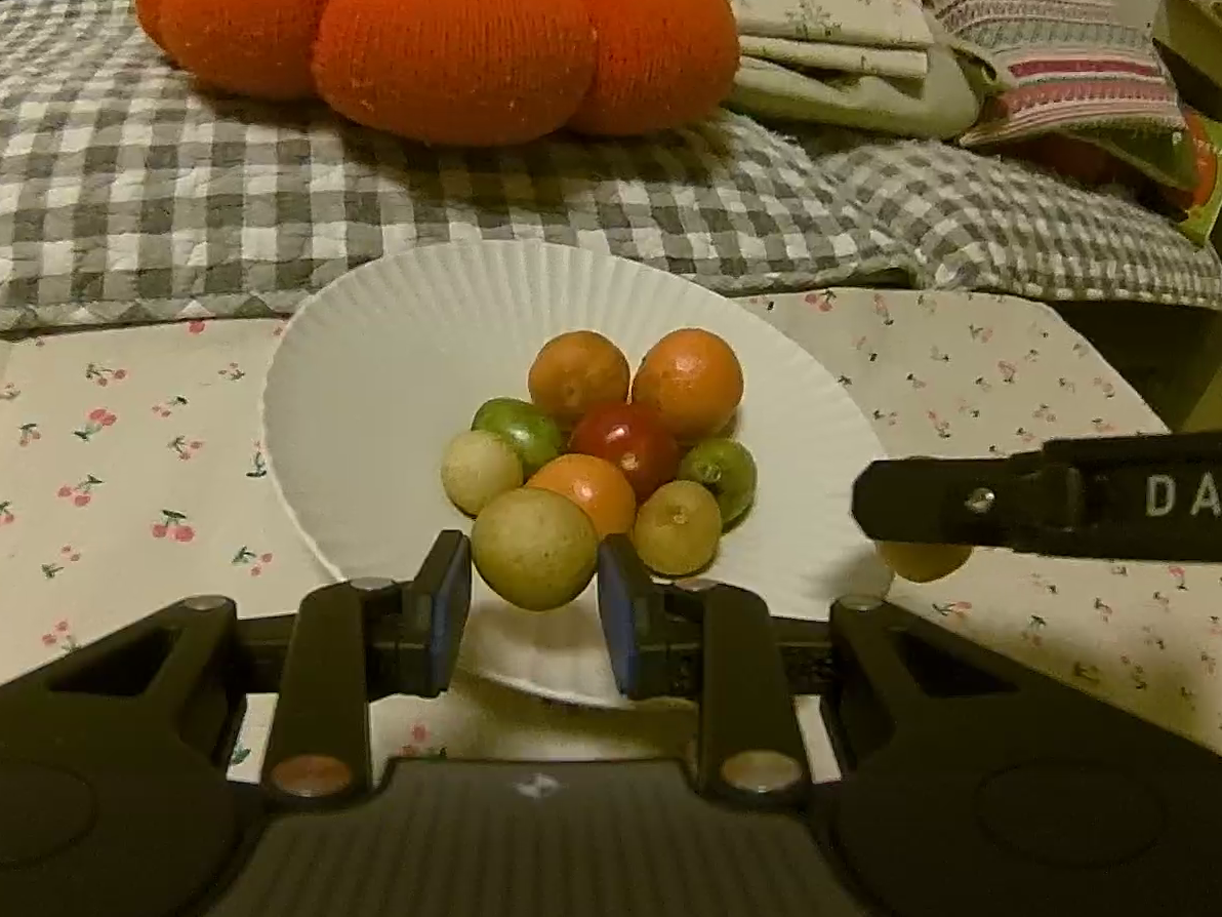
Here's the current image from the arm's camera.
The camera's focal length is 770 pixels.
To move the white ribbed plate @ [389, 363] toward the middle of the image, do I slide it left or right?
right
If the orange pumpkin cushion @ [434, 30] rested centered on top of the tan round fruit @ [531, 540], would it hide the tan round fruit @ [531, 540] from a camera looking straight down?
yes
